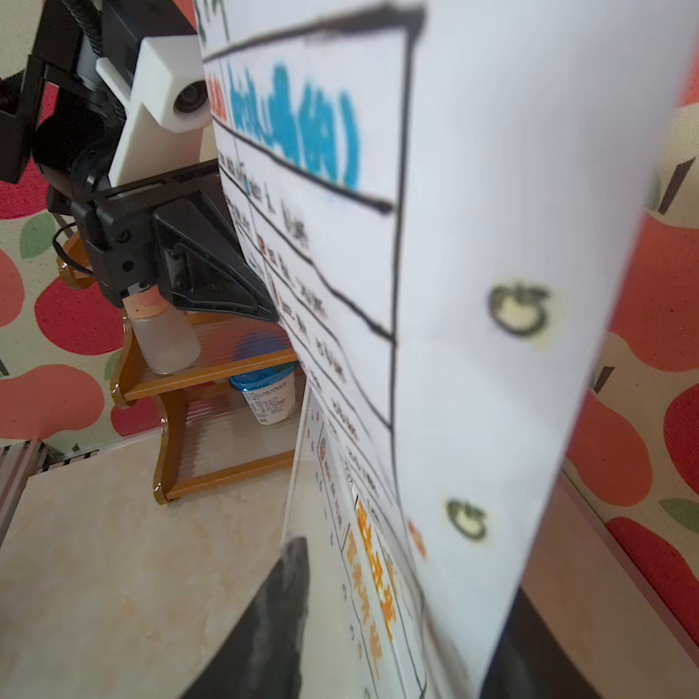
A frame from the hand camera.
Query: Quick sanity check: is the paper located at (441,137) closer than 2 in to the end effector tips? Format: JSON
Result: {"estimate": false}
